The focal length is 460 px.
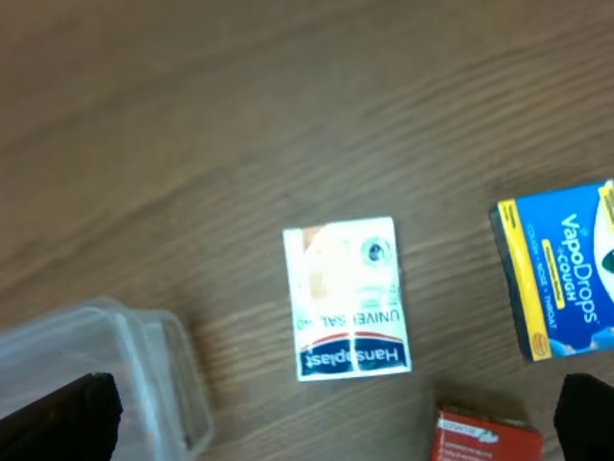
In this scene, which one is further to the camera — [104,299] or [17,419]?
[104,299]

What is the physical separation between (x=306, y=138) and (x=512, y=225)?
173mm

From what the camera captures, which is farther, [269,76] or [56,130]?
[56,130]

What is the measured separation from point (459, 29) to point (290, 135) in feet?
0.534

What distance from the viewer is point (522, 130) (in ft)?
1.147

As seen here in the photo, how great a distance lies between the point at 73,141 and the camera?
0.414m

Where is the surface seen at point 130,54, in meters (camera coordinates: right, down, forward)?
(-0.156, -0.155, 0.415)

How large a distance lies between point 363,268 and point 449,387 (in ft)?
0.375

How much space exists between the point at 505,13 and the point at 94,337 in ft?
1.402

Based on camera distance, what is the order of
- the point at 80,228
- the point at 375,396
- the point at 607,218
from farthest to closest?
the point at 80,228 → the point at 375,396 → the point at 607,218

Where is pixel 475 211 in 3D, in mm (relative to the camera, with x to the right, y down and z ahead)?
(130, -15, 349)

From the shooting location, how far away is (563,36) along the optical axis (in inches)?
13.87

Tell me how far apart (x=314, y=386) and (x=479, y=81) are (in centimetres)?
27.2

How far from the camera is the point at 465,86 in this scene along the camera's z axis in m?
0.361

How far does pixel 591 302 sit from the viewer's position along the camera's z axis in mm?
299

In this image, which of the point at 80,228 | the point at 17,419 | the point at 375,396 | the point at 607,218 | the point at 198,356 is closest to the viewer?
the point at 17,419

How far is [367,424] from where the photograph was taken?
0.344 metres

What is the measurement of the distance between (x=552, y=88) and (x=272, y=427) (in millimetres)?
341

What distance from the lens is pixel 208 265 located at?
14.94 inches

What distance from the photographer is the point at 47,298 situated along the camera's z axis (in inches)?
15.75

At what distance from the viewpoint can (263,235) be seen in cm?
37.5

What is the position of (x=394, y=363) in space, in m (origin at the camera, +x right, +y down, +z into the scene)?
(0.060, 0.090, 0.310)

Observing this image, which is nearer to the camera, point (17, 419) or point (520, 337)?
point (17, 419)
